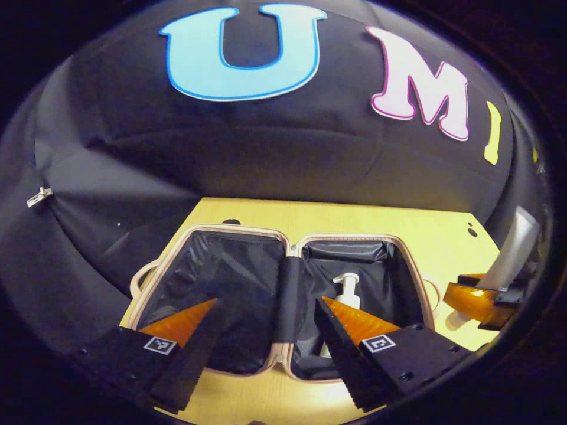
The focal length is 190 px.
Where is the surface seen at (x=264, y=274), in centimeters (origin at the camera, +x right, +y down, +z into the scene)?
(-3.2, 12.3, 32.0)

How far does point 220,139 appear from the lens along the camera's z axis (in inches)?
14.93

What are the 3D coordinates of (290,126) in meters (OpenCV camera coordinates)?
(0.016, -0.196, 0.348)

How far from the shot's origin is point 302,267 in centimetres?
31.7

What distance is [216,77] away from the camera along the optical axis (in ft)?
0.798

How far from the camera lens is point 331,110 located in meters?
0.314

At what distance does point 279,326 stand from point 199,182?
48.4cm

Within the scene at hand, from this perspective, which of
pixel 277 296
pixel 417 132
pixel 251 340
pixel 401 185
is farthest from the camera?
pixel 401 185

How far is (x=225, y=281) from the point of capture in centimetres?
30.5

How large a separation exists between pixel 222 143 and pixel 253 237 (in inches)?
9.73

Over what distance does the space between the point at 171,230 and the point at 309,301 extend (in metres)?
0.515

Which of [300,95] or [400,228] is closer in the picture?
[300,95]

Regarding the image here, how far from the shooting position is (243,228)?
401mm

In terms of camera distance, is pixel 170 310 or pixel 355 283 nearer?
pixel 170 310

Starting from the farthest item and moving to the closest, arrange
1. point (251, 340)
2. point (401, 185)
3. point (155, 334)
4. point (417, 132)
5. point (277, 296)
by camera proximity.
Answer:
point (401, 185), point (417, 132), point (277, 296), point (251, 340), point (155, 334)

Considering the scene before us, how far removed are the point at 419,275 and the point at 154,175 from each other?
0.706m

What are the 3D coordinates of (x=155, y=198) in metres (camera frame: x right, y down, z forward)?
(-0.412, -0.056, 0.517)

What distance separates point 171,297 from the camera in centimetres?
25.7

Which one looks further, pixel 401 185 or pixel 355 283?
pixel 401 185

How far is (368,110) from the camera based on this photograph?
0.306 meters

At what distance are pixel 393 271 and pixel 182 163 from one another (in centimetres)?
57.9

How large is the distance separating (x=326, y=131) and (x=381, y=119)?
5.03 inches

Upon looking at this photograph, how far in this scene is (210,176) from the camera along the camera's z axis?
50.2cm
